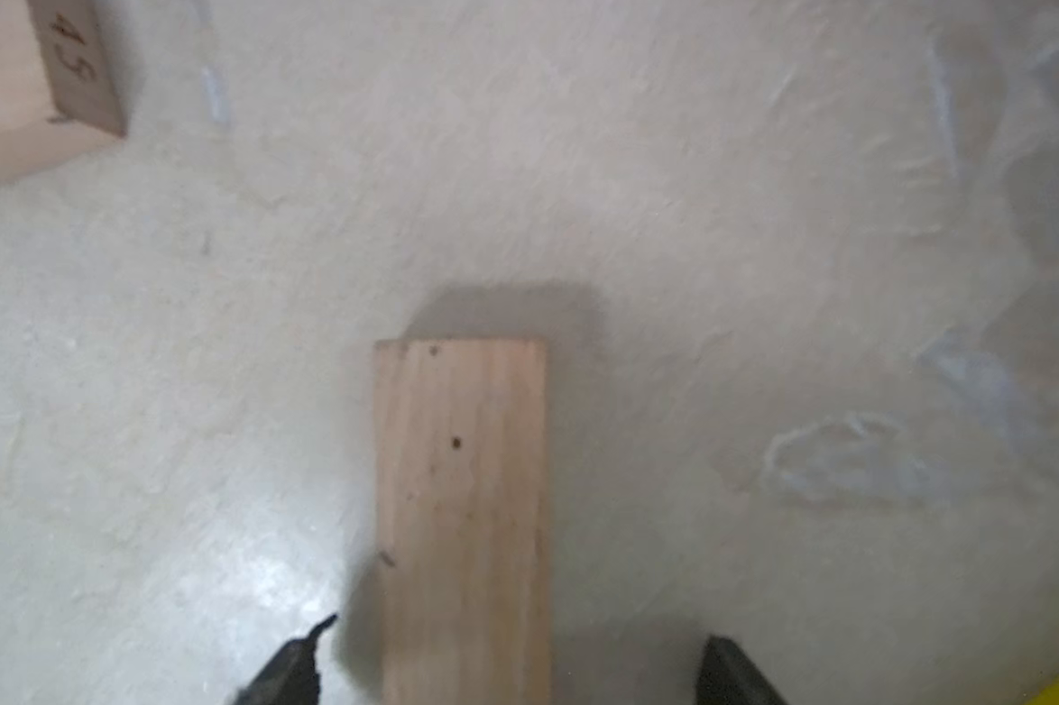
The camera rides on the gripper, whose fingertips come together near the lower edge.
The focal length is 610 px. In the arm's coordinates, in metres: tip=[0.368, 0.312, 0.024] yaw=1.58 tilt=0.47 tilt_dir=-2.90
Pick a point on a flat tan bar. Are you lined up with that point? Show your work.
Flat tan bar: pixel (462, 535)
Going straight down, the gripper lands at: (501, 686)
Error right in the image ≈ -0.005 m
Error up in the image ≈ 0.024 m
Image right, in the arm's axes = (cos(yaw), sin(yaw)) = (cos(1.58), sin(1.58)) = (-0.009, 1.000)
Image up, in the arm's axes = (-sin(yaw), cos(yaw)) = (-1.000, -0.009)
Move = error right × image right + error up × image up = -0.005 × (-0.009, 1.000) + 0.024 × (-1.000, -0.009) = (-0.024, -0.005) m
Goal = tip + move = (0.368, 0.312) + (-0.024, -0.005) = (0.344, 0.307) m
Length of the move = √((-0.024)² + (-0.005)²) = 0.025 m
Lined up (within 0.02 m)? 0.025 ≥ 0.02, so no
